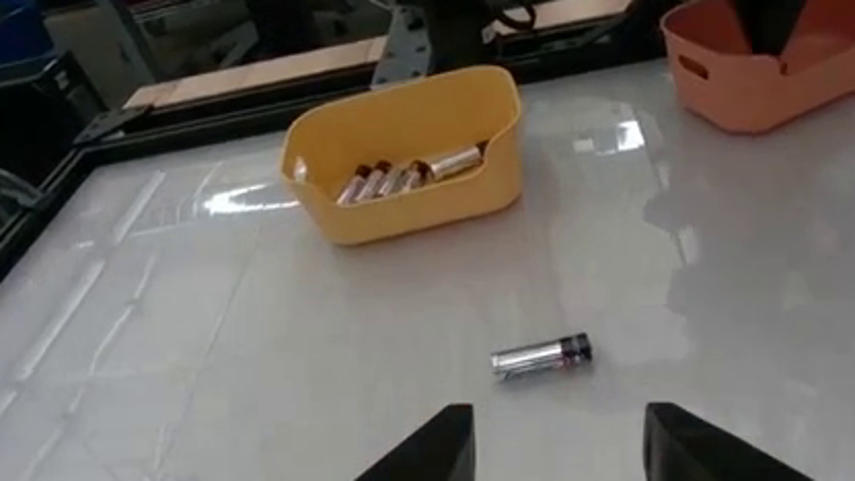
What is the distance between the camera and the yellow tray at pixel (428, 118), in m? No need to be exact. 0.47 metres
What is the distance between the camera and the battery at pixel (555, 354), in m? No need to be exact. 0.32 metres
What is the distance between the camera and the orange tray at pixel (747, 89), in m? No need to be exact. 0.41 metres
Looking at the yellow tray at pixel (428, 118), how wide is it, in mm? 139 millimetres
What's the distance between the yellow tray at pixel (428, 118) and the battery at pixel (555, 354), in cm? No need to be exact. 23 centimetres
